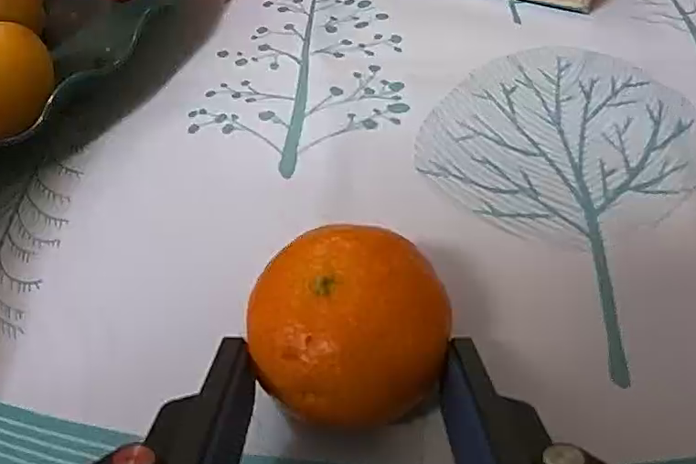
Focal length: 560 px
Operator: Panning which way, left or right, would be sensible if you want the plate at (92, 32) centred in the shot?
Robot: Left
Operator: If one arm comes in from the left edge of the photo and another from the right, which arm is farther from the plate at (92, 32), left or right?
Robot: Right
